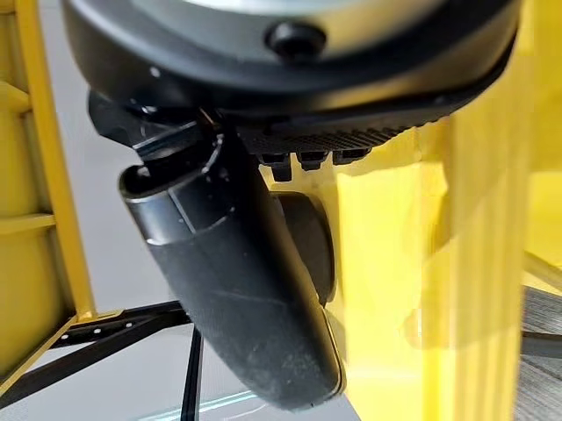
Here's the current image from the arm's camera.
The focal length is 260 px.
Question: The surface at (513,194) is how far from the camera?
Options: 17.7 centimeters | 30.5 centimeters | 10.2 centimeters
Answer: 10.2 centimeters

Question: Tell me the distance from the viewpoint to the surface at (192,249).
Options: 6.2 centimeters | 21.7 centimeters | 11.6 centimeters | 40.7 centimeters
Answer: 6.2 centimeters

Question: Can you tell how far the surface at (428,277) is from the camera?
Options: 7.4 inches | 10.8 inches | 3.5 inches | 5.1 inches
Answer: 5.1 inches

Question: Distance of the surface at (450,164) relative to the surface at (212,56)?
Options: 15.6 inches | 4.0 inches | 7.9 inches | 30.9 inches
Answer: 4.0 inches

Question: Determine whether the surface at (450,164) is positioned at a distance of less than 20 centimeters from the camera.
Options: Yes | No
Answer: Yes

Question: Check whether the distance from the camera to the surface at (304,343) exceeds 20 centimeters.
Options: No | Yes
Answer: No

